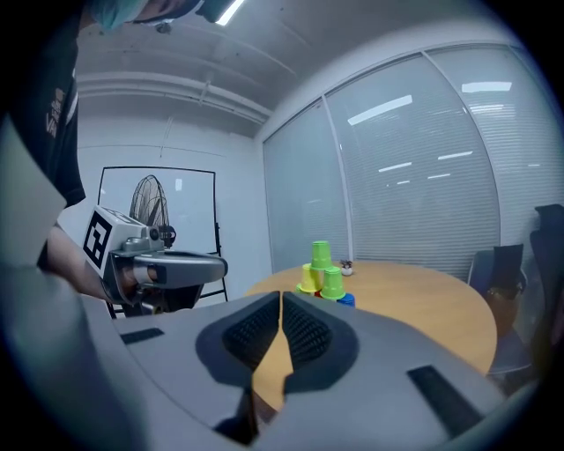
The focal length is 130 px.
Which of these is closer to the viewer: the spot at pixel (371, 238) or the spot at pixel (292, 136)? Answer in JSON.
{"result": "spot at pixel (371, 238)"}

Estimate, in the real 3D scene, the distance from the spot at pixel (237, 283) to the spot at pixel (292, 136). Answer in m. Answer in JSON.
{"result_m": 1.959}

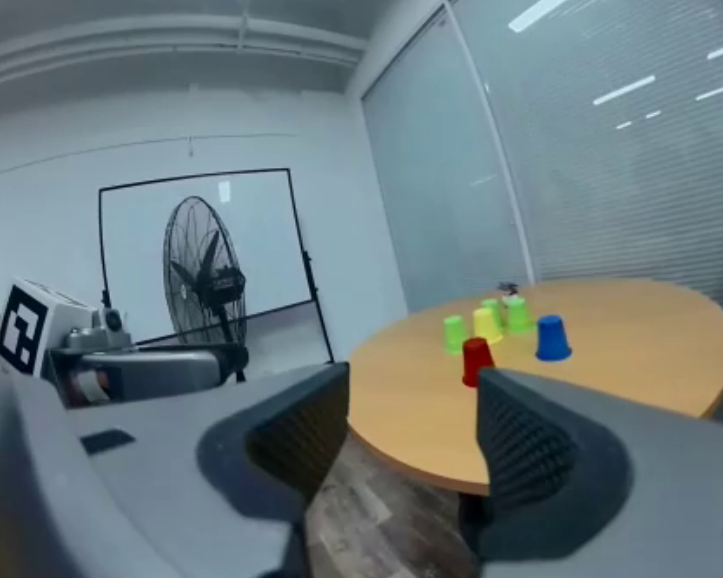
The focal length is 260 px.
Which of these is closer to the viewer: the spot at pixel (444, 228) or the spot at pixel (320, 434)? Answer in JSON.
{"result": "spot at pixel (320, 434)"}

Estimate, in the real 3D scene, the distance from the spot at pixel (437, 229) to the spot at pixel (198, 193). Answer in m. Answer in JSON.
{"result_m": 1.495}

